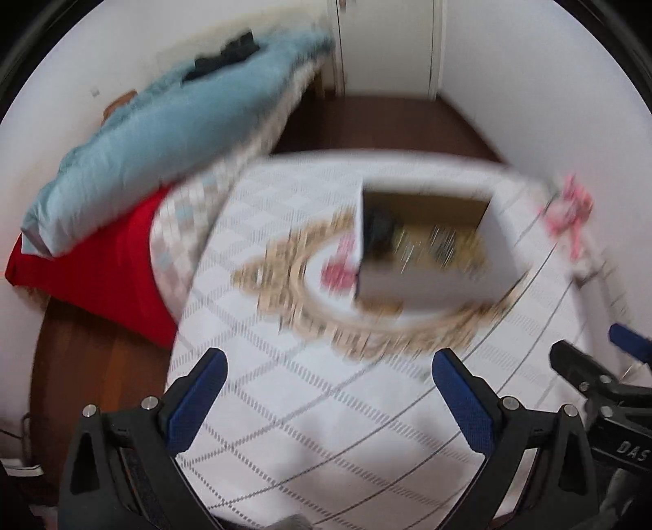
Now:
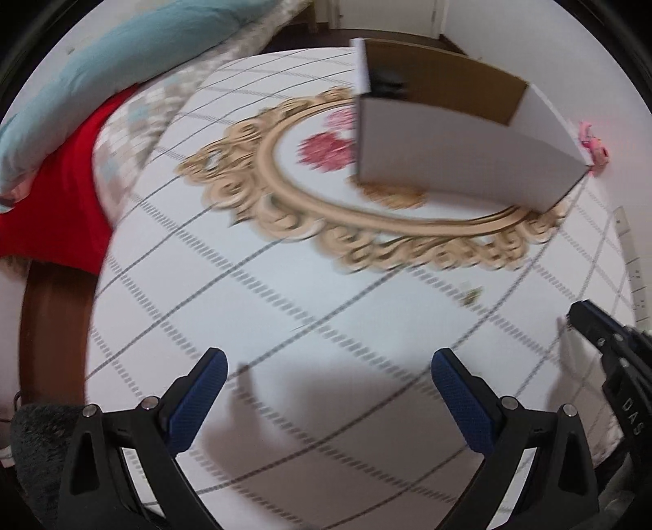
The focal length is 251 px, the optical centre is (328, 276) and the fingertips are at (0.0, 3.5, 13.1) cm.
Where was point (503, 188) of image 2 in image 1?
[458, 294]
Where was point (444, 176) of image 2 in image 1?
[415, 295]
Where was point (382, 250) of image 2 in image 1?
[373, 346]
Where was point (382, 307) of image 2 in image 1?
[371, 381]
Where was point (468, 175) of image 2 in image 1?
[431, 292]
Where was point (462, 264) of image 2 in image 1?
[425, 350]
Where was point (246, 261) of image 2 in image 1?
[286, 352]
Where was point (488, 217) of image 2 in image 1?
[447, 315]
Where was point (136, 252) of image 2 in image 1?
[204, 336]
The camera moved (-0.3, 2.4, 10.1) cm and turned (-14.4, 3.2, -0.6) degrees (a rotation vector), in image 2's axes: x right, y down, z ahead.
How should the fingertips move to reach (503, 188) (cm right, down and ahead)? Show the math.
Same point in image 1: (458, 294)
Lens distortion: too large to triangulate
Estimated depth ≈ 14.0 cm
Right of the camera ≈ 12.6 cm
Down from the camera ≈ -6.4 cm
Offset = (right, down, depth) - fingertips = (12.6, -6.4, 14.0) - (0.0, 3.5, 13.1) = (12.6, -9.9, 0.9) cm
Between the fingers? no
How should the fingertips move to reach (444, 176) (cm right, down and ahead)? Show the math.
Same point in image 1: (415, 295)
Lens distortion: too large to triangulate
Estimated depth ≈ 14.4 cm
Right of the camera ≈ 7.7 cm
Down from the camera ≈ -6.6 cm
Offset = (right, down, depth) - fingertips = (7.7, -6.6, 14.4) - (0.0, 3.5, 13.1) = (7.7, -10.1, 1.3) cm
Between the fingers? no
